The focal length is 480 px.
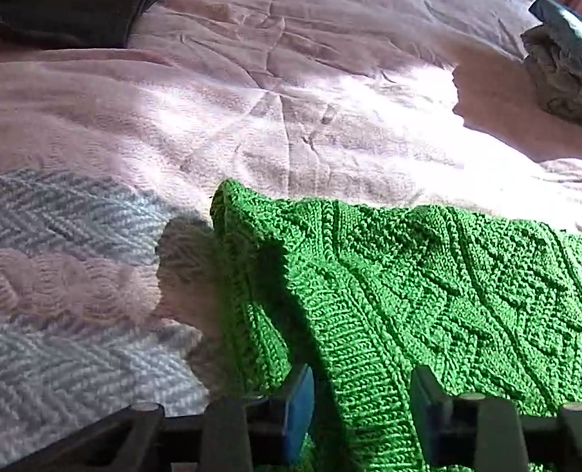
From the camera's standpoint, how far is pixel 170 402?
0.166 meters

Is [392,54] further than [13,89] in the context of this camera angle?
Yes

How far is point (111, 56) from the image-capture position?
385 mm

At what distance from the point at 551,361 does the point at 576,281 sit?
0.256 feet

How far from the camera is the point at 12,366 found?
158mm

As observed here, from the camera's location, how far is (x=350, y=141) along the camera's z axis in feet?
1.210

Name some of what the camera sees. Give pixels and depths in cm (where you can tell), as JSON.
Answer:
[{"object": "lilac bedspread", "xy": [309, 9], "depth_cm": 55.8}, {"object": "bright green cable-knit sweater", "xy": [503, 312]}]

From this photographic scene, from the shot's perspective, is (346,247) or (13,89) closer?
(346,247)

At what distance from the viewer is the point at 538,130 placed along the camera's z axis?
49.3 cm

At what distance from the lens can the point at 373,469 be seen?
147 millimetres

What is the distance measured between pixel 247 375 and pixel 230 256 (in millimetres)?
64

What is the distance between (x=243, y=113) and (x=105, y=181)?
5.66 inches

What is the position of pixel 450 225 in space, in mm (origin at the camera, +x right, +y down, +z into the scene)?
(94, -7, 274)

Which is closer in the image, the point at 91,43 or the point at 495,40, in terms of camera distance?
the point at 91,43

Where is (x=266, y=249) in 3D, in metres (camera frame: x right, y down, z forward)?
(-0.010, 0.006, 0.203)

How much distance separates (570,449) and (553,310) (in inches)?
7.84

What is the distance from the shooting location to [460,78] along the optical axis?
53.6 cm

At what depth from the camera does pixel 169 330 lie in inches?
7.70
